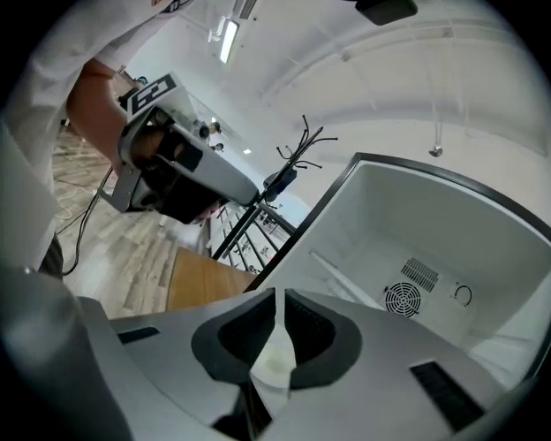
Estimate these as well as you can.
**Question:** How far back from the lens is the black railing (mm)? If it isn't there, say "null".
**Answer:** Approximately 847mm

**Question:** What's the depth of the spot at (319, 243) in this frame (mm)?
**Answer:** Approximately 226mm

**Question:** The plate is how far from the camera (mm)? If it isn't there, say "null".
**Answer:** null

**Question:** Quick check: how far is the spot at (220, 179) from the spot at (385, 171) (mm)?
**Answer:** Approximately 260mm

